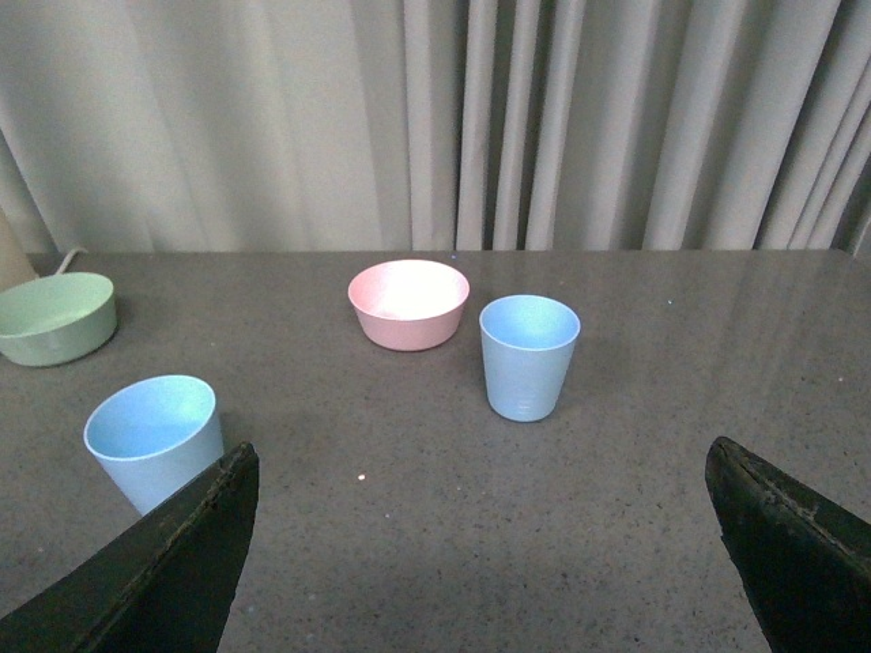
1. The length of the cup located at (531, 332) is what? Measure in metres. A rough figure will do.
0.10
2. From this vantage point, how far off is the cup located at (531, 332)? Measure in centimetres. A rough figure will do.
46
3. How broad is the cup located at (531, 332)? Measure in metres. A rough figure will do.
0.06
